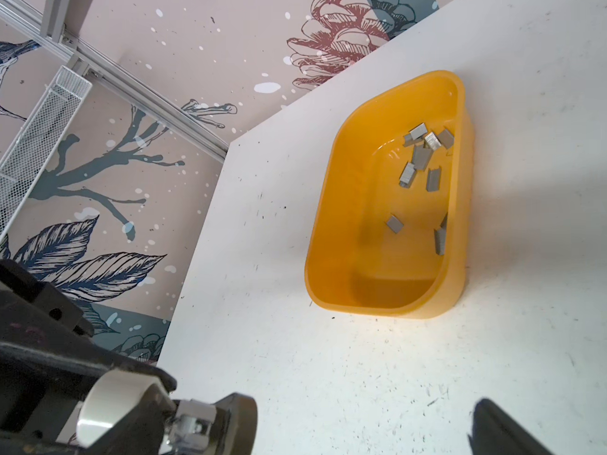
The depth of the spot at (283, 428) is 37 cm.
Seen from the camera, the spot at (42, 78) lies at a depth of 68 cm.
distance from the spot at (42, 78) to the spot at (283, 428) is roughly 79 cm
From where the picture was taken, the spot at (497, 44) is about 36 cm away.
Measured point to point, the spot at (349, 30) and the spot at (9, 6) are 66 cm apart.
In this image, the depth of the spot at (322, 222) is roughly 37 cm.
